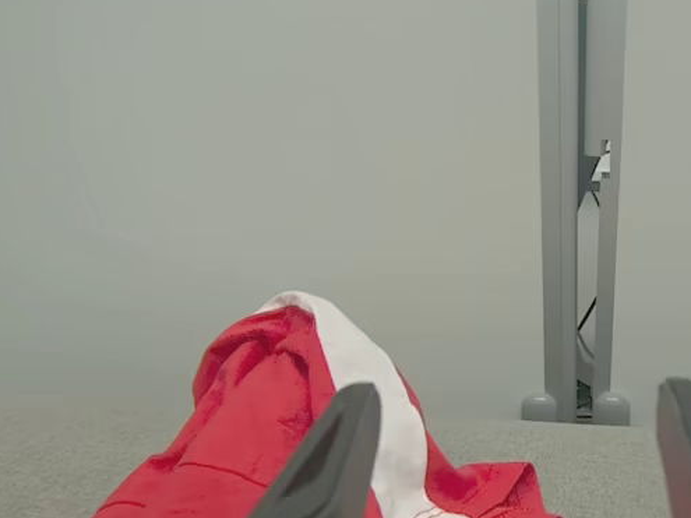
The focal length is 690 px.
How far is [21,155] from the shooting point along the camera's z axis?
806 millimetres

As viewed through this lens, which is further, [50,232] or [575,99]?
[50,232]

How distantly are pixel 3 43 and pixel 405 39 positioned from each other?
40.1 cm

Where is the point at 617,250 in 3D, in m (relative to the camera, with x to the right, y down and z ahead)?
(0.258, -0.011, 0.627)

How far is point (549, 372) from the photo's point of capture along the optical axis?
675 millimetres

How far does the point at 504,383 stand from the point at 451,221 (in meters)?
0.177

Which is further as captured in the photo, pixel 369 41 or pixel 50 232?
pixel 50 232

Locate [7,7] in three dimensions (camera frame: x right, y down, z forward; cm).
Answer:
(-31.2, -23.5, 76.5)

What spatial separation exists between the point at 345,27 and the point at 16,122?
1.182 ft

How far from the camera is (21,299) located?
856 mm

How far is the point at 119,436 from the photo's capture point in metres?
0.472

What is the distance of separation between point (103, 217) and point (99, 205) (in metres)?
0.012

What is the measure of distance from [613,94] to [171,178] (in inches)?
17.39

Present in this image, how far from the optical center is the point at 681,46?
22.14 inches

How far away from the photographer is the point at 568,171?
62.4 cm

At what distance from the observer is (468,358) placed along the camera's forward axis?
0.699 meters

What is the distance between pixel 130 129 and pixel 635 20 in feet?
1.620

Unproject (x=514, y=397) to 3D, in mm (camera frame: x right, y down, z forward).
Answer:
(173, 144, 692)

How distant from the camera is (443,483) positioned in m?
0.304

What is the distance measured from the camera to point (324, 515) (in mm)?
82
